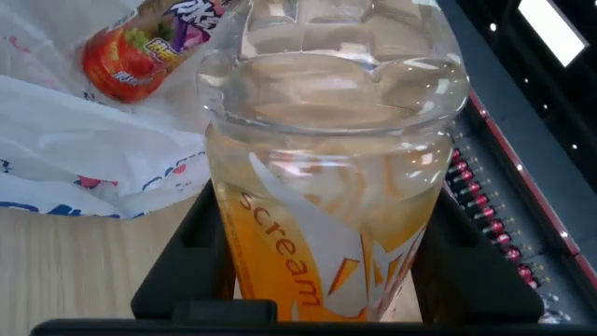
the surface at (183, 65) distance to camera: 30.2 centimeters
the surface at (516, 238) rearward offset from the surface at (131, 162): 135.9 centimeters
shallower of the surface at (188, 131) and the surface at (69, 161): the surface at (69, 161)
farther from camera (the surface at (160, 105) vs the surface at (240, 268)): the surface at (160, 105)
